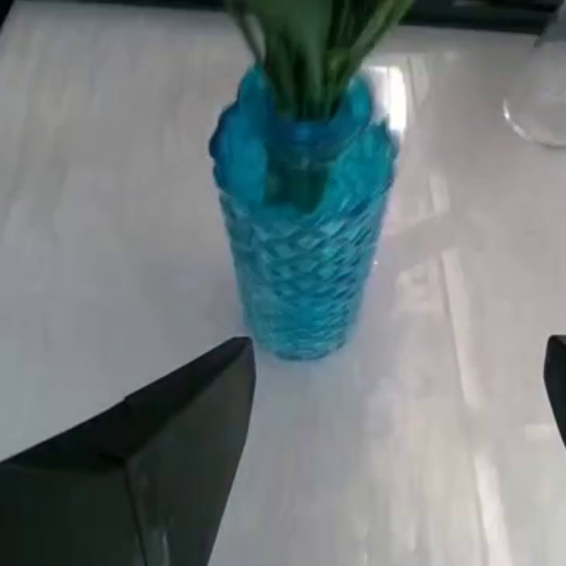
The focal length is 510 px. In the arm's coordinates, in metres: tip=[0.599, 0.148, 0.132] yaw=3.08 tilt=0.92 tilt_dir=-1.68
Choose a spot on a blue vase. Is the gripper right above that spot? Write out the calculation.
Blue vase: pixel (302, 172)
Going straight down, the gripper lands at: (353, 480)
Offset right in the picture: about -0.022 m
Offset up in the picture: about 0.059 m
Picture right, in the arm's axes = (cos(yaw), sin(yaw)) = (cos(3.08), sin(3.08)) = (-0.998, 0.062)
Picture up, in the arm's axes = (-sin(yaw), cos(yaw)) = (-0.062, -0.998)
Move = offset right * picture right + offset up * picture up = -0.022 * (-0.998, 0.062) + 0.059 * (-0.062, -0.998) = (0.018, -0.060) m
New position = tip + move = (0.599, 0.148) + (0.018, -0.060) = (0.617, 0.088) m
Length of the move = sqrt(0.018^2 + (-0.060)^2) = 0.063 m
Lined up (within 0.02 m)? 0.063 >= 0.02, so no
